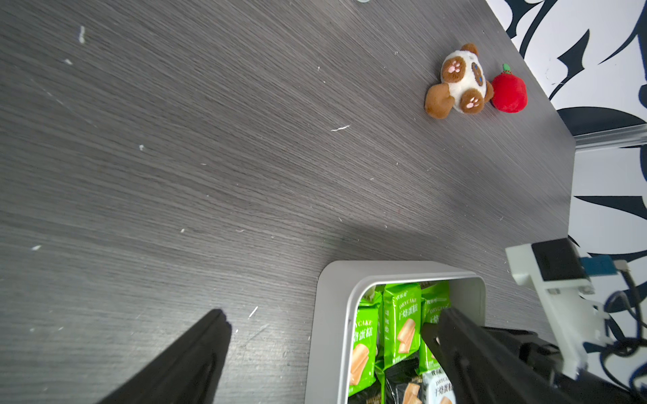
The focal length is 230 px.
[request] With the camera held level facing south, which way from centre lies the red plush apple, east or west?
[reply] west
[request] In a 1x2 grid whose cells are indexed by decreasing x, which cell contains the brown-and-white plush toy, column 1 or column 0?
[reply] column 0
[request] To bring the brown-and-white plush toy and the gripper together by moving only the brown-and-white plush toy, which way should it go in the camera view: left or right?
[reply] left
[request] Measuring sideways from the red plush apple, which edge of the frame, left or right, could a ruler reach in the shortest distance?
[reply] right
